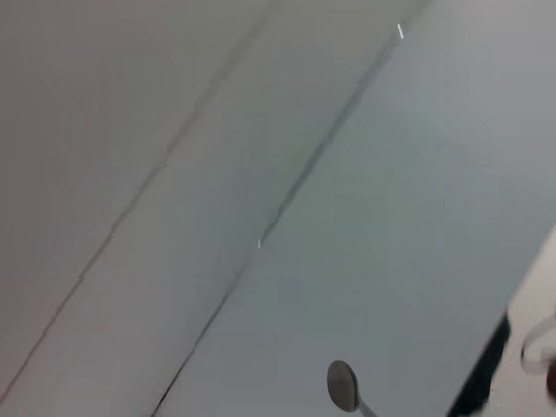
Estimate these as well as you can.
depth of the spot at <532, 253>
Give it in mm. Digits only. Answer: 871
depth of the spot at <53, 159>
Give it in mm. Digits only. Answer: 429
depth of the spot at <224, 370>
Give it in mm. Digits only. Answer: 920
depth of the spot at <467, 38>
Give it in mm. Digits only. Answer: 958
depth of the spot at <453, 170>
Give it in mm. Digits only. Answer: 916
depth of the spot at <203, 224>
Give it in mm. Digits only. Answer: 715
